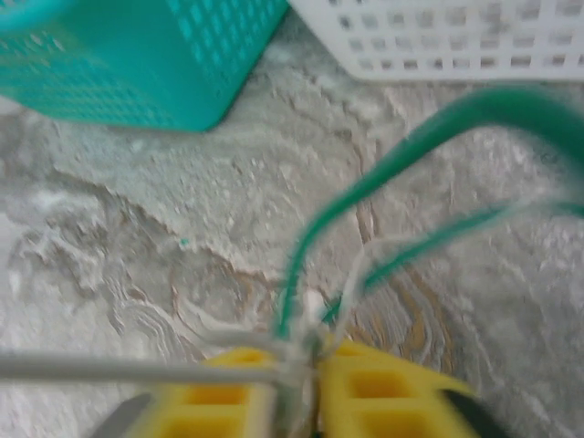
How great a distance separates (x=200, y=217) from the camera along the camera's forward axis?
0.621ft

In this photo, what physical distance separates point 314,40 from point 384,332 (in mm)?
186

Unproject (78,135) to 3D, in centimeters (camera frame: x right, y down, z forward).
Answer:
(-17.5, -6.8, 28.8)

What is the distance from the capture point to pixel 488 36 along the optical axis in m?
0.12

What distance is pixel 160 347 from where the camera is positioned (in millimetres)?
160

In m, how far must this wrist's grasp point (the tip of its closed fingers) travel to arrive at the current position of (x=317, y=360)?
0.01

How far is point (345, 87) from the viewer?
7.71 inches

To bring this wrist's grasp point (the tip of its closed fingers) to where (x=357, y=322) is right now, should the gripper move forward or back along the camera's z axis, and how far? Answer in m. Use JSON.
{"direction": "forward", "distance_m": 0.039}

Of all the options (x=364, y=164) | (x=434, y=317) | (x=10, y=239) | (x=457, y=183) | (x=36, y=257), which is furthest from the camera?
(x=10, y=239)

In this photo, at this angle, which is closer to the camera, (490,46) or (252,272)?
(490,46)

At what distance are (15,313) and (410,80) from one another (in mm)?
256

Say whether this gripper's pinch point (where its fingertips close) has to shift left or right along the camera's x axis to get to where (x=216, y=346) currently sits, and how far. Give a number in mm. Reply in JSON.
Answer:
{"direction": "left", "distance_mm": 33}

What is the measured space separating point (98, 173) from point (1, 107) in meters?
0.20

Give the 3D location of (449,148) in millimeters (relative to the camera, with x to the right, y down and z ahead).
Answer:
(67, -31, 153)

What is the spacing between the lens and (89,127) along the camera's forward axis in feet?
0.94

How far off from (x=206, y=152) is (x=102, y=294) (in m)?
0.10

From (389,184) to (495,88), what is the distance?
0.06 m

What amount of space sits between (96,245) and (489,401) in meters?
0.21

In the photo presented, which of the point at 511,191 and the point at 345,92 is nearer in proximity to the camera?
the point at 511,191

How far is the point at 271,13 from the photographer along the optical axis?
23.2 centimetres

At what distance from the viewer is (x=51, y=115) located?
288mm

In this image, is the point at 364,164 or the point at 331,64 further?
the point at 331,64

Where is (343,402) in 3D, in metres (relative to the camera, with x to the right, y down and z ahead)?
(0.009, 0.031, 0.061)

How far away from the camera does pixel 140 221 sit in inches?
8.15

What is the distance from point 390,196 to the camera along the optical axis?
0.500 ft

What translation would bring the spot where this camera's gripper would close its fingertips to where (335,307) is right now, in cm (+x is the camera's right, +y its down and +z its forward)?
(1.5, -0.2, 4.1)

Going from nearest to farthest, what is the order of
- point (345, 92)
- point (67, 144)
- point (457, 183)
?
point (457, 183), point (345, 92), point (67, 144)
